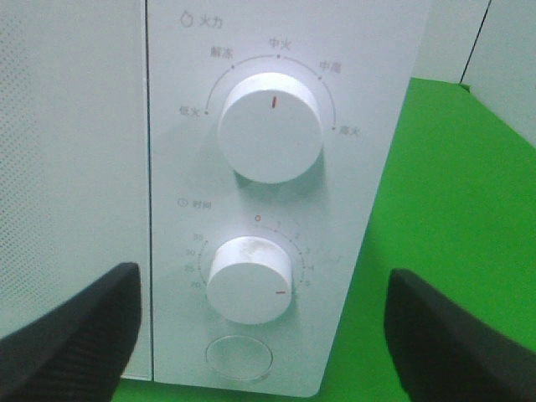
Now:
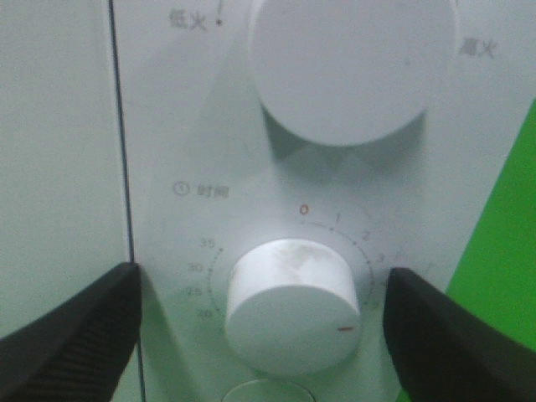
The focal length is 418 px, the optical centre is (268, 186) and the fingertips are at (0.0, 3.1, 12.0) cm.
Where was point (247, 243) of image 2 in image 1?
[223, 238]
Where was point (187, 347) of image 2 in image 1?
[183, 308]
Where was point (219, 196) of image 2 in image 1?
[205, 208]
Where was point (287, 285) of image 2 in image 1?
[243, 262]
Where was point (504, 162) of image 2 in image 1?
[375, 193]
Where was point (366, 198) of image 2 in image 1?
[295, 212]
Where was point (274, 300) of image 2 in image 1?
[235, 272]
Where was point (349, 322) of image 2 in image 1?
[283, 288]
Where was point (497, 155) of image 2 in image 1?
[370, 189]
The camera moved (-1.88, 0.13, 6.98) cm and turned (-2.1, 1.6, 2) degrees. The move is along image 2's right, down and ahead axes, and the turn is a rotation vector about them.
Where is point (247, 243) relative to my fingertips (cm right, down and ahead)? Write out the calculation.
Same point in image 1: (223, 238)
Lens distortion: small
Without the rotation = (223, 238) rotated by (2.1, -1.6, -2) degrees = (213, 224)
Disparity in x = 213 - 247 = -34 px
Pixels from centre = 213 - 268 = -55 px
Depth = (focal length * move right - pixels from centre * move ahead) / disparity = (418 * (-1.88) - (-55) * 6.98) / (-34) = (-785.84 - (-383.9)) / (-34) = -401.94 / (-34) = 11.8 cm
Right of the camera = (x - centre x) * depth / focal length = (247 - 268) * 11.8 / 418 = -0.6 cm
Down from the camera = (y - centre y) * depth / focal length = (243 - 186) * 11.8 / 418 = 1.6 cm
From the fingertips = (right, down, depth) - fingertips = (-0.6, 1.6, 11.8) - (0.0, 3.1, 12.0) = (-0.6, -1.5, -0.2) cm
Would the fingertips close on that exact spot? maybe
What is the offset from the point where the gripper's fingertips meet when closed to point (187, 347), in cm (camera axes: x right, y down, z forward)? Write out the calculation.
Same point in image 1: (183, 308)
Lens distortion: small
Without the rotation = (183, 308) rotated by (2.1, -1.6, -2) degrees = (176, 295)
Disparity in y = 295 - 347 = -52 px
Pixels from centre = 295 - 186 = 109 px
Depth = (focal length * move down - pixels from centre * move ahead) / disparity = (418 * 0.13 - 109 * 6.98) / (-52) = (54.34 - 760.82) / (-52) = -706.48 / (-52) = 13.6 cm
Right of the camera = (x - centre x) * depth / focal length = (187 - 268) * 13.6 / 418 = -2.6 cm
Down from the camera = (y - centre y) * depth / focal length = (347 - 186) * 13.6 / 418 = 5.2 cm
From the fingertips = (right, down, depth) - fingertips = (-2.6, 5.2, 13.6) - (0.0, 3.1, 12.0) = (-2.6, 2.1, 1.6) cm
Would the fingertips close on that exact spot? no
